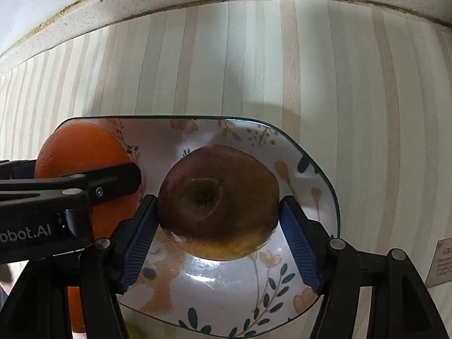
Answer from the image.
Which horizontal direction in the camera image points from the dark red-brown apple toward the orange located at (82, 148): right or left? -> left
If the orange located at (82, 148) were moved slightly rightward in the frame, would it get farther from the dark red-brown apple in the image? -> no
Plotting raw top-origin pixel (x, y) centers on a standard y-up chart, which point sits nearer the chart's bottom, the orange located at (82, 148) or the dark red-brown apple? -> the orange
